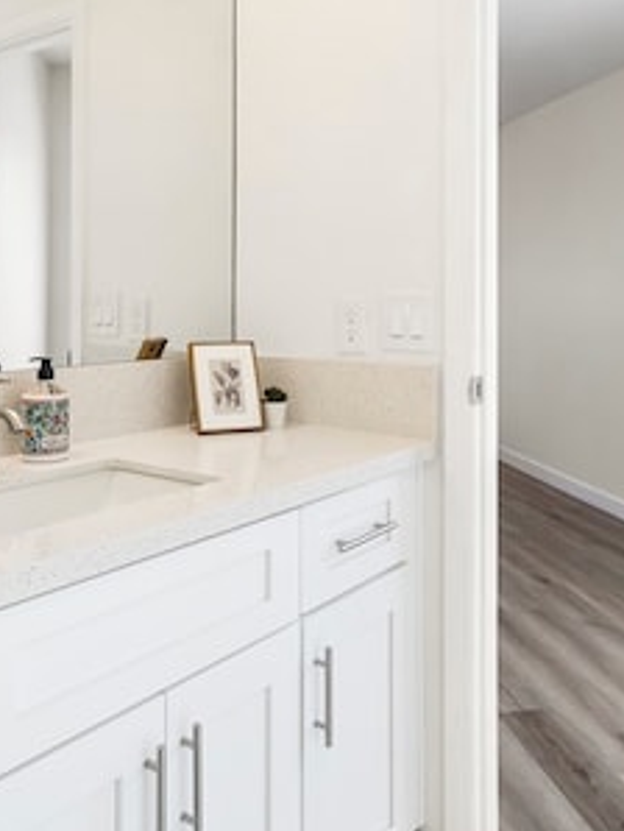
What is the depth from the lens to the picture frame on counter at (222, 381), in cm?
176.3
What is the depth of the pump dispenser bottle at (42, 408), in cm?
143.5
